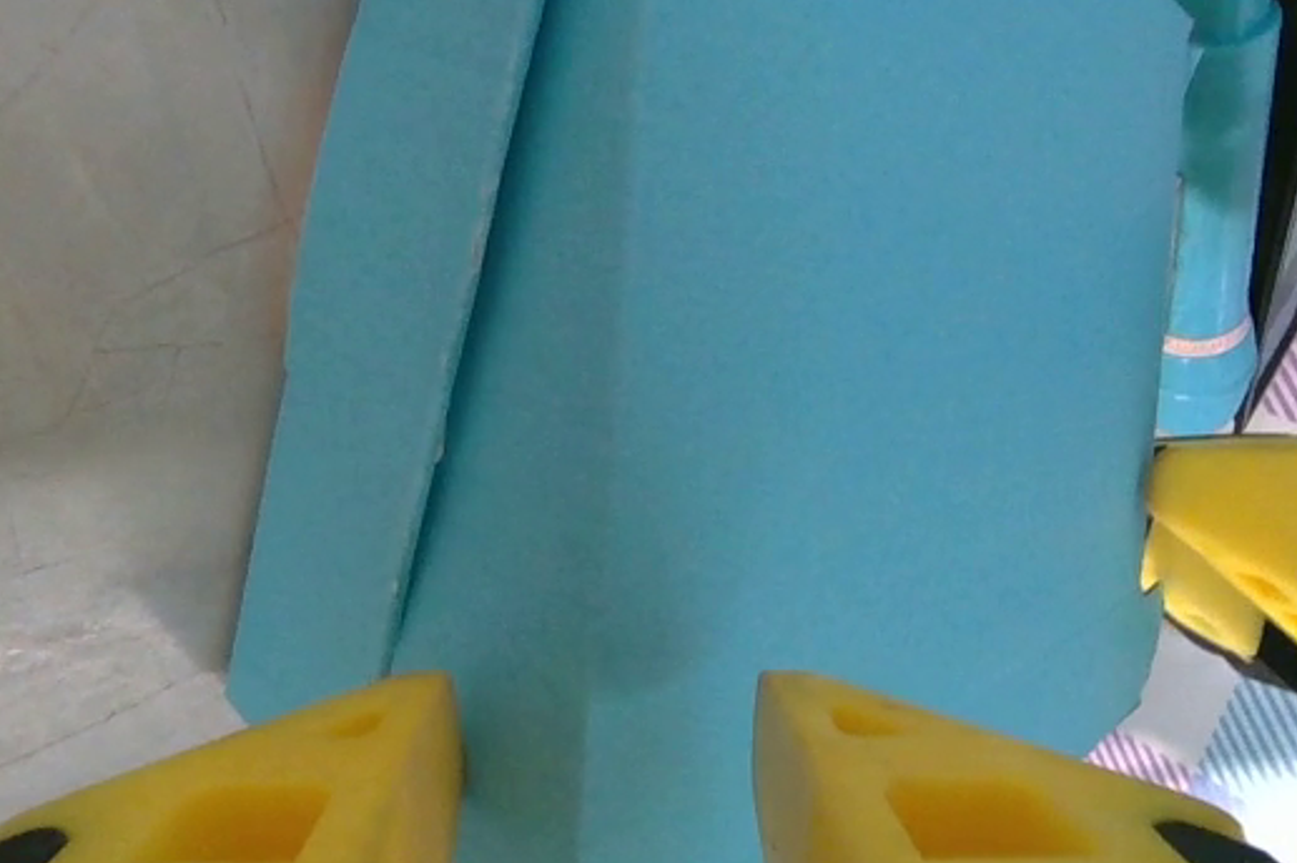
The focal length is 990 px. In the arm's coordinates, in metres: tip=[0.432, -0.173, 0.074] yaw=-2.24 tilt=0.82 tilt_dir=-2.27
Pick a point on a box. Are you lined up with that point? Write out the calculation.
Box: pixel (814, 249)
Where the gripper would land if lowered vertically: (606, 724)
Error right in the picture ≈ 0.042 m
Error up in the picture ≈ 0.033 m
Picture right, in the arm's axes = (cos(yaw), sin(yaw)) = (cos(-2.24), sin(-2.24)) = (-0.620, -0.784)
Picture up, in the arm's axes = (-sin(yaw), cos(yaw)) = (0.784, -0.620)
Move = error right · picture right + error up · picture up = 0.042 · (-0.620, -0.784) + 0.033 · (0.784, -0.620) = (0.000, -0.053) m
Goal = tip + move = (0.432, -0.173) + (0.000, -0.053) = (0.432, -0.226) m
Length of the move = √(0.000² + (-0.053)²) = 0.053 m
Lined up (within 0.02 m)? 0.053 ≥ 0.02, so no
